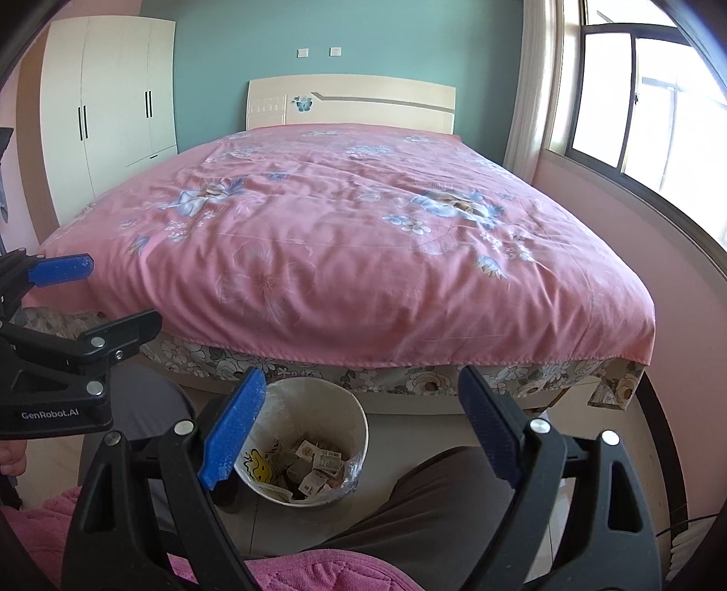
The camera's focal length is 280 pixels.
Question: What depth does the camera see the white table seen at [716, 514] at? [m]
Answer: Not found

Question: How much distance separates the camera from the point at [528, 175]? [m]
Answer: Approx. 1.738 m

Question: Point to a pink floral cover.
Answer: [346, 255]

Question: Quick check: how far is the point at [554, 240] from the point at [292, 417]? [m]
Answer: Approx. 0.703 m

